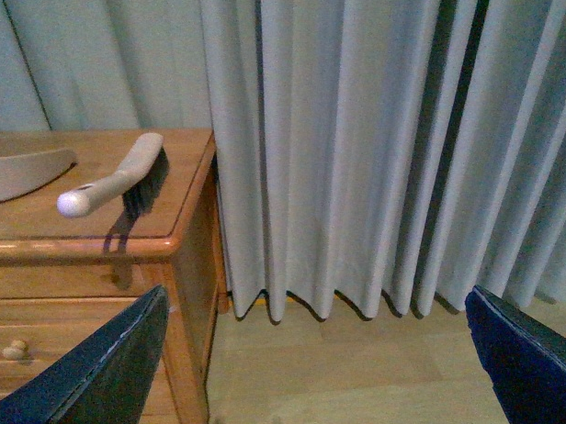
Query: Depth reading at the point at (161, 79)?
Result: Its depth is about 727 mm.
Query: Depth reading at the point at (500, 209)?
Result: Its depth is about 899 mm.
Query: Depth reading at the point at (441, 34)?
Result: Its depth is about 660 mm.
